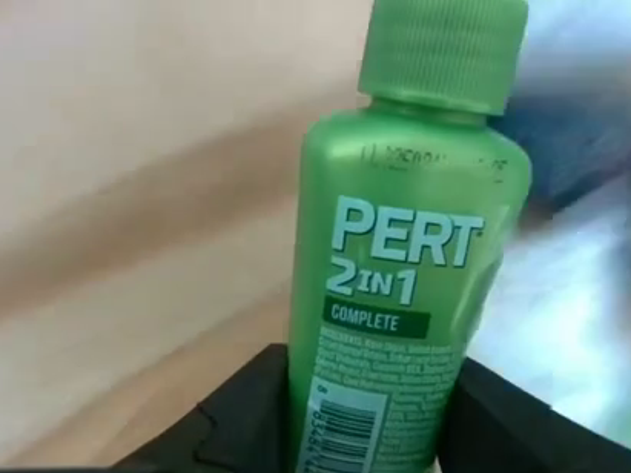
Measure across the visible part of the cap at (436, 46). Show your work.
Physical span ≈ 2.2 cm
Edge pixels: (368, 37), (517, 58)
Apparent span = √((517 − 368)² + (58 − 37)²) = 150 px
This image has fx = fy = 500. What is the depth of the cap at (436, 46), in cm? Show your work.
Distance from the camera = focal length × physical span / apparent span = 500 × 2.2 / 150 = 7.3 cm
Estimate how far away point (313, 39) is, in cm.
13.6
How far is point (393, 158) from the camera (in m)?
0.069
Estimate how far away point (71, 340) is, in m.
0.129
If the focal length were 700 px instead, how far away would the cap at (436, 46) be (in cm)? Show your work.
Distance from the camera = focal length × physical span / apparent span = 700 × 2.2 / 150 = 10.3 cm
